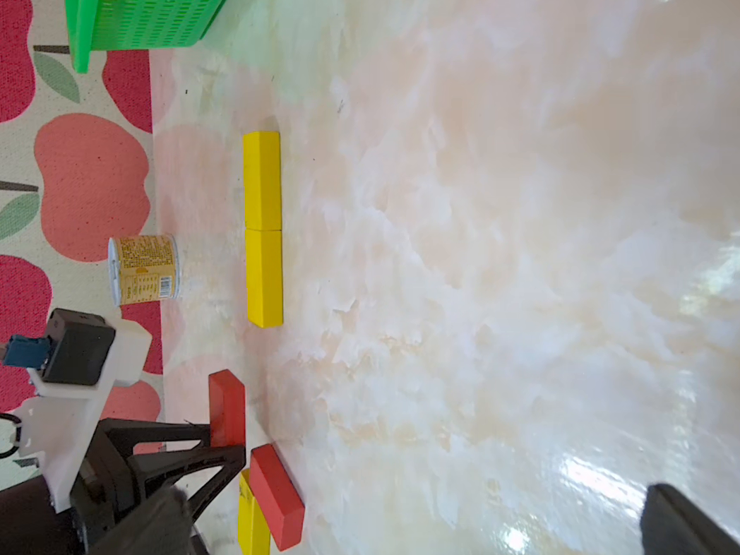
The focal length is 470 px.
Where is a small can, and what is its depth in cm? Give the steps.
Pixel: (143, 269)
Edges: (141, 235), (148, 302)
Span in pixels = √((148 − 141)² + (302 − 235)²) = 67 px
Real span ≈ 7.4 cm
Distance = focal length × real span / span in pixels = 470 × 7.4 / 67 = 51.9 cm
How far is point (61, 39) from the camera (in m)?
0.638
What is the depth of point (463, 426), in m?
0.186
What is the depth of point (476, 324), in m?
0.177
